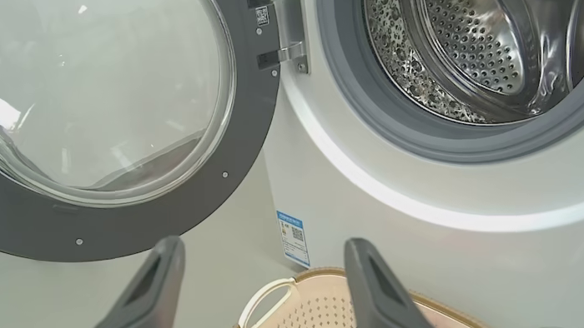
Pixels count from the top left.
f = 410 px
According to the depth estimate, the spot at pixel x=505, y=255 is 0.48 m from the camera.
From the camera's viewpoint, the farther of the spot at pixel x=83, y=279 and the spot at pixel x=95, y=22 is the spot at pixel x=83, y=279.
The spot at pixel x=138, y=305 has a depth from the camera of 0.08 m.
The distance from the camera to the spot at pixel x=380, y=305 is 0.09 m.
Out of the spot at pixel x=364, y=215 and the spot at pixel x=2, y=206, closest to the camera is the spot at pixel x=2, y=206.
